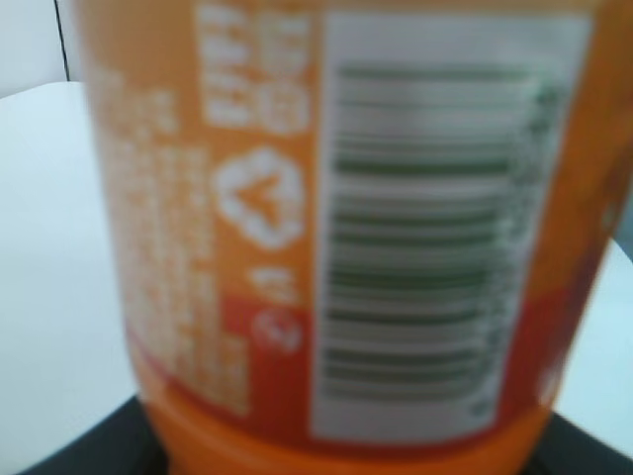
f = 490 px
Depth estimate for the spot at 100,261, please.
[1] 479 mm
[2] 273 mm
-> 2
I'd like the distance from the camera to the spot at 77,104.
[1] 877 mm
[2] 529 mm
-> 2
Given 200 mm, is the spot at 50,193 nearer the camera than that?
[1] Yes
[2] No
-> 2
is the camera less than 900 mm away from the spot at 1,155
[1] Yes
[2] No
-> 1
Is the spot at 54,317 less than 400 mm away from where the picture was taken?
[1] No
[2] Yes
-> 2
